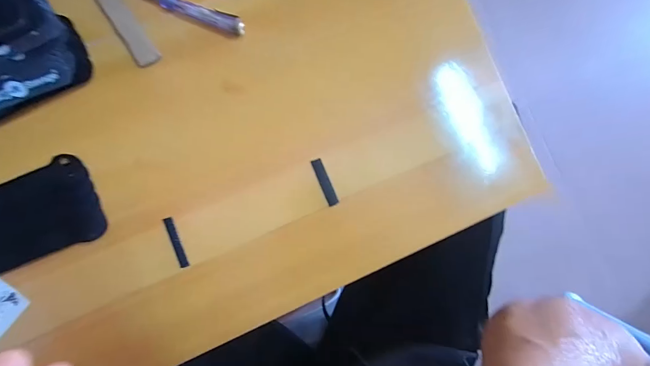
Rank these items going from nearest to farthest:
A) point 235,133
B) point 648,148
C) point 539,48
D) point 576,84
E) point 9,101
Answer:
point 9,101, point 235,133, point 648,148, point 576,84, point 539,48

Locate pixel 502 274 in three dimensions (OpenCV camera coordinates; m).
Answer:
(0.904, 0.464, 1.595)

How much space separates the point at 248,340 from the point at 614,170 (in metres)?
1.462

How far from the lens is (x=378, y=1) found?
1.033 feet

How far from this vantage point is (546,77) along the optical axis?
146.8 cm

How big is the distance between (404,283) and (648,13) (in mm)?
1338

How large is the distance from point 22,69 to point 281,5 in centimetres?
23.0

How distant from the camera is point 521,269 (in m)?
1.500

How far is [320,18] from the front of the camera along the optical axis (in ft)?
1.064

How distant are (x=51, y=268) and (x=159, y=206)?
9.7cm

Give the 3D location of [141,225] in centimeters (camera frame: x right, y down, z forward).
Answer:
(-17.3, 4.0, 29.3)

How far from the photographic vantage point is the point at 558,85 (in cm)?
143.1

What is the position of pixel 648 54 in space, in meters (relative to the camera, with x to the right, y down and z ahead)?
(1.089, -0.434, 1.054)

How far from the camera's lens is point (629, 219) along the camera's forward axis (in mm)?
1091

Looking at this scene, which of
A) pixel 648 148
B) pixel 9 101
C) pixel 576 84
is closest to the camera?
pixel 9 101

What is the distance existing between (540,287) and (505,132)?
1477 millimetres

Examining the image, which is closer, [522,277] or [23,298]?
[23,298]

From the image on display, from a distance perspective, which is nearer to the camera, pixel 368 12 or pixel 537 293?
pixel 368 12

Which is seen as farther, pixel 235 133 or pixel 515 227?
pixel 515 227

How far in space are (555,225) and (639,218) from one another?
305 millimetres

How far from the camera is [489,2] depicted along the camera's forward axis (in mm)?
1500

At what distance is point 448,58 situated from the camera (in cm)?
31.6

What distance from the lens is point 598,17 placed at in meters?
1.184
